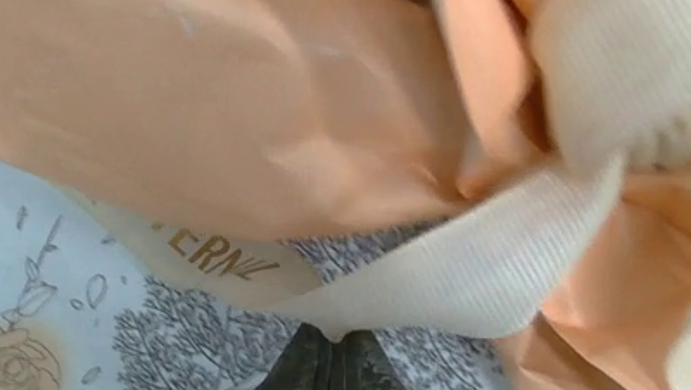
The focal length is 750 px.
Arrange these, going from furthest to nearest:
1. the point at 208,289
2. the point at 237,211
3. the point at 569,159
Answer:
1. the point at 208,289
2. the point at 237,211
3. the point at 569,159

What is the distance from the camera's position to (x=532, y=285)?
11.8 centimetres

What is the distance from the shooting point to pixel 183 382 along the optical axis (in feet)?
0.610

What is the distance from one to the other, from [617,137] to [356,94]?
4.1 cm

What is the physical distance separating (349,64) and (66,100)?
0.165 ft

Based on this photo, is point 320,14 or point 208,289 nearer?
point 320,14

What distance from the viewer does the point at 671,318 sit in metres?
0.117

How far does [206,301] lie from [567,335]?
0.318ft

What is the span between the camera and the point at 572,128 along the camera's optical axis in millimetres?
108

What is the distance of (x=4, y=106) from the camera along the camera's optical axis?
140mm

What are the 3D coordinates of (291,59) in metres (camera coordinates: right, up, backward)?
(-0.008, 0.021, -0.118)

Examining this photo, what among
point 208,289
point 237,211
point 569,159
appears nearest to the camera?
point 569,159

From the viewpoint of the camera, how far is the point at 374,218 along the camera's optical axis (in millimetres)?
135

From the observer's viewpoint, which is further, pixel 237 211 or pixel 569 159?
pixel 237 211

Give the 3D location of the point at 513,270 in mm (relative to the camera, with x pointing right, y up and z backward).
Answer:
(27, -12, -117)

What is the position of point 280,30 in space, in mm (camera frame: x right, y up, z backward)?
(-10, 25, -117)

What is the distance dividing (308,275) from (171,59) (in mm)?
76

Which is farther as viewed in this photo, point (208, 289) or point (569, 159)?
point (208, 289)

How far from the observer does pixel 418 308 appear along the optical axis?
0.124 m

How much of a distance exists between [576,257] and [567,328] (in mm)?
13

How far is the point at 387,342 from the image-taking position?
18.0cm

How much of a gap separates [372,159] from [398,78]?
1.5cm

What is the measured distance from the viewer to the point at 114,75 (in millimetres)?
122
